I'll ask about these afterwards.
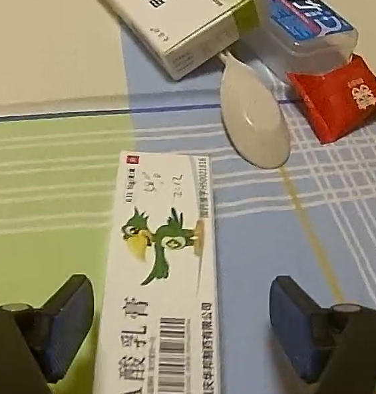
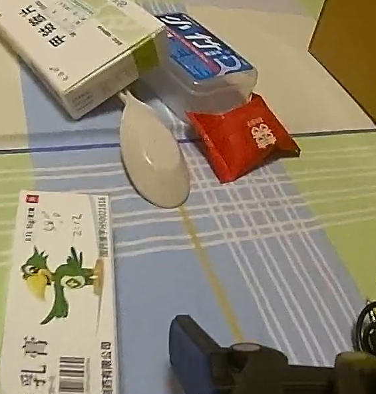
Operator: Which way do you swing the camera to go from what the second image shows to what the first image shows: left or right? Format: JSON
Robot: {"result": "left"}
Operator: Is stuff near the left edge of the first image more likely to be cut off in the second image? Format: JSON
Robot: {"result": "yes"}
